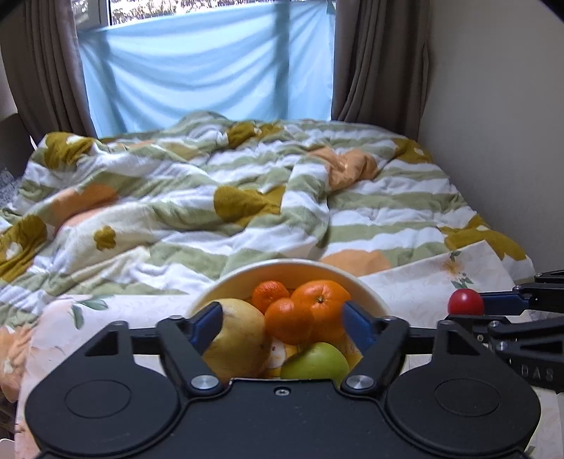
camera depth of point (114, 245) (cm): 54.5
farther target (point (336, 257), point (140, 126)): point (140, 126)
camera depth of point (199, 172) (cm): 69.6
point (185, 380) depth value (cm): 6.1
measured distance point (336, 257) to point (185, 380) (cm): 46.9
range point (199, 172) to point (114, 245) (cm): 31.1
distance between point (140, 126) and point (90, 172) (cm): 71.6
